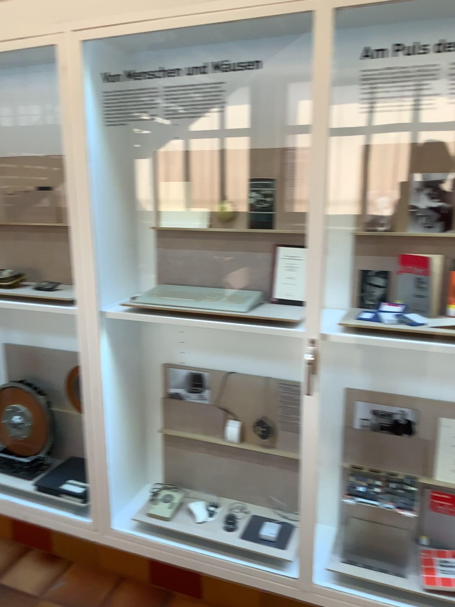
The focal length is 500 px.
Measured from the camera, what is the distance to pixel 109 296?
209 cm

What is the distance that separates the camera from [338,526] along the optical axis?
7.09ft

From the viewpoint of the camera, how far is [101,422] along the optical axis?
210 cm

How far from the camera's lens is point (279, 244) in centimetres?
199

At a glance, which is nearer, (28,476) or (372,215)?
(372,215)

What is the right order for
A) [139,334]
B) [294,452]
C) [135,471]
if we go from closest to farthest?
[294,452], [139,334], [135,471]

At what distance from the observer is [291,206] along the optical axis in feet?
6.41

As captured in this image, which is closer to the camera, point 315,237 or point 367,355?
point 315,237

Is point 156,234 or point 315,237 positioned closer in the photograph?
point 315,237

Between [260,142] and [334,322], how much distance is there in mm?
758

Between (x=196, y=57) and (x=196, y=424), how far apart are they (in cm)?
157

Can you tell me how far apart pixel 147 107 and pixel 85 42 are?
1.26 feet

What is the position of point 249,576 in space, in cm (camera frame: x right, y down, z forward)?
(9, 108, 195)

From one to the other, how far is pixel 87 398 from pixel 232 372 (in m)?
0.62

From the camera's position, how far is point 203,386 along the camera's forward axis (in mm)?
2279

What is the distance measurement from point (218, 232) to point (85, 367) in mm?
769

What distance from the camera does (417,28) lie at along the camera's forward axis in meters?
1.70

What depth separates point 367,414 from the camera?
6.66 ft

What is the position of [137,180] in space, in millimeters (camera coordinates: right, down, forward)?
(-383, -501, 2160)

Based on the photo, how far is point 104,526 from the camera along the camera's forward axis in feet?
7.17

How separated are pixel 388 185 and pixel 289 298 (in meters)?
0.55

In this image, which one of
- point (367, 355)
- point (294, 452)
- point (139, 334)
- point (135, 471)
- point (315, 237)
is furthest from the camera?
point (135, 471)

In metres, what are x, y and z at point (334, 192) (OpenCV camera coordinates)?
(0.41, -0.40, 1.92)
